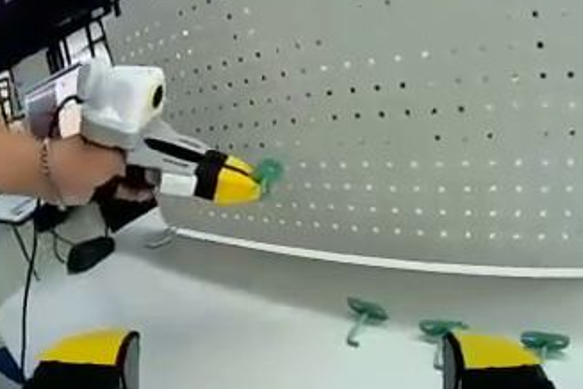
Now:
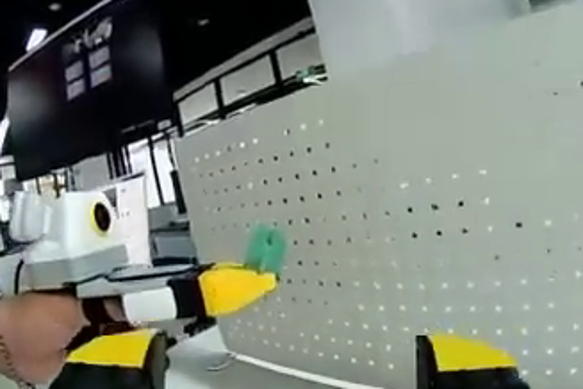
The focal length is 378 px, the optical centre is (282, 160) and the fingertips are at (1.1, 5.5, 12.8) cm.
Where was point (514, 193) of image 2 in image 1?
[456, 77]
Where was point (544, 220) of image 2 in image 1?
[485, 105]
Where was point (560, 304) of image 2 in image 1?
[499, 186]
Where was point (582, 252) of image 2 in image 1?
[520, 136]
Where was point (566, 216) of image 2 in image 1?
[506, 103]
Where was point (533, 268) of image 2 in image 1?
[475, 151]
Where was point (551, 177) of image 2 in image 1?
[492, 63]
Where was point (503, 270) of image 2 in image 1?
[445, 151]
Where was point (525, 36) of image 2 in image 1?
out of view
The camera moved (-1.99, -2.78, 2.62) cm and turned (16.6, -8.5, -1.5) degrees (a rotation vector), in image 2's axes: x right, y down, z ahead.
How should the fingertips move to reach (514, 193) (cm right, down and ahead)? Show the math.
Match in image 1: (456, 77)
Lens distortion: too large to triangulate
Depth by eye ≈ 27.3 cm
Right of the camera ≈ 19.4 cm
Down from the camera ≈ 2.8 cm
From the fingertips = (right, down, depth) - fingertips = (19.4, 2.8, 27.3) - (1.1, 5.5, 12.8) = (18.3, -2.7, 14.5) cm
Would closing now pinch that exact spot? no
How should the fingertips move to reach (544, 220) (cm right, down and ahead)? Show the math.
Match in image 1: (485, 105)
Lens distortion: too large to triangulate
Depth by eye ≈ 25.5 cm
Right of the camera ≈ 21.6 cm
Down from the camera ≈ 5.0 cm
From the fingertips = (right, down, depth) - fingertips = (21.6, 5.0, 25.5) - (1.1, 5.5, 12.8) = (20.5, -0.5, 12.7) cm
Would closing now pinch that exact spot? no
